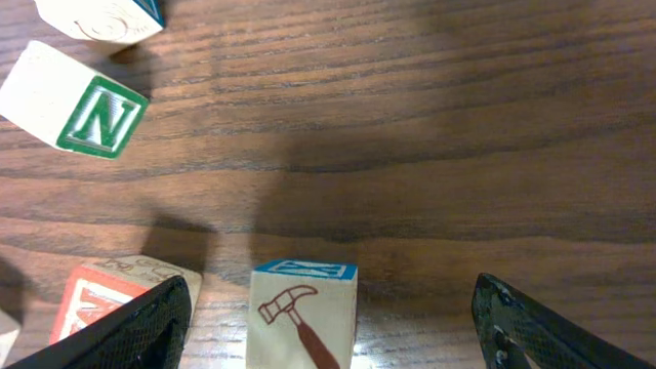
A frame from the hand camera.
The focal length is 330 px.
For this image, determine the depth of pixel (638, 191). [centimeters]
11.1 centimeters
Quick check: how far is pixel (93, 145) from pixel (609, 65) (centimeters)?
19.1 centimeters
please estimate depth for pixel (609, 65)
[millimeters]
116 millimeters
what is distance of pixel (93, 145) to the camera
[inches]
5.0 inches
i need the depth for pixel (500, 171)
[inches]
4.6 inches
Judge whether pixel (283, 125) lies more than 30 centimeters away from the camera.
Nope
